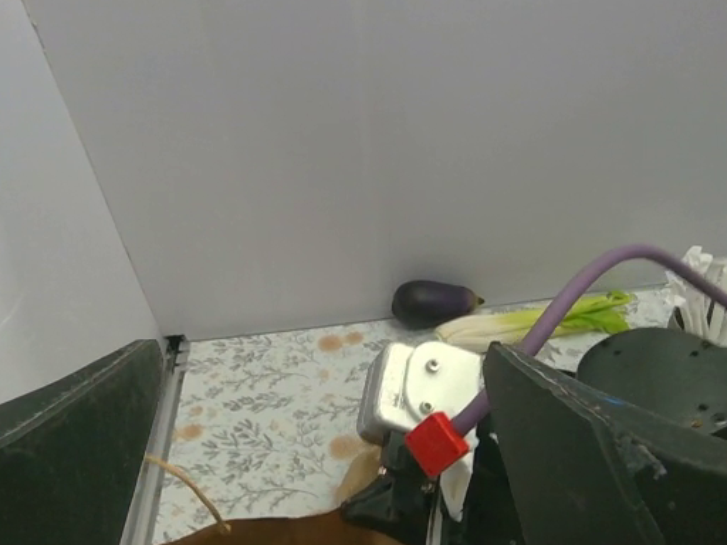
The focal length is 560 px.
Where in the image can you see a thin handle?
[190,488]

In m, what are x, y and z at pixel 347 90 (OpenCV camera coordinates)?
(-0.022, -0.240, 0.739)

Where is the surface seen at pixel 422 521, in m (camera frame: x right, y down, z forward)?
(0.028, 0.120, 0.267)

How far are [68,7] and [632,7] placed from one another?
2.261 feet

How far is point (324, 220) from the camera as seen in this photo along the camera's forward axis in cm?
84.9

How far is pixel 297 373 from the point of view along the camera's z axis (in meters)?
0.862

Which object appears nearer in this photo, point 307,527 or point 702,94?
point 307,527

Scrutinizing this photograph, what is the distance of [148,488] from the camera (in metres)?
0.726

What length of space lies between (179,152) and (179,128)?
35 mm

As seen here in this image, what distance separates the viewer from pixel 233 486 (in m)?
0.714

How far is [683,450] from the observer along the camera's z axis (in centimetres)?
7.9

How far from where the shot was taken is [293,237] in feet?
2.822

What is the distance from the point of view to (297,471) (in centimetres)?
72.6

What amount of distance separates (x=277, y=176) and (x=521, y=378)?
710 millimetres

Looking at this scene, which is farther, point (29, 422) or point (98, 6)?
point (98, 6)

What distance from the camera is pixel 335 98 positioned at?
74.3 cm

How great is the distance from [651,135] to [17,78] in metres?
0.827

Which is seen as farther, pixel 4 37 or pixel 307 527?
pixel 4 37
